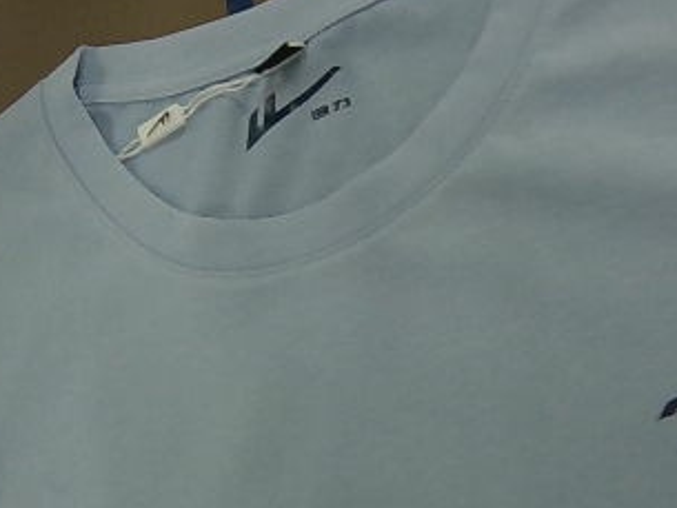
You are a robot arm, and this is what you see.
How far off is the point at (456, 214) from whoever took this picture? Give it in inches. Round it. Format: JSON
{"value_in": 12}
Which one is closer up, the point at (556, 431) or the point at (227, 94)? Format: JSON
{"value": "point at (556, 431)"}
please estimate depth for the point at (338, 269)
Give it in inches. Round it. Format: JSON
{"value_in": 12}
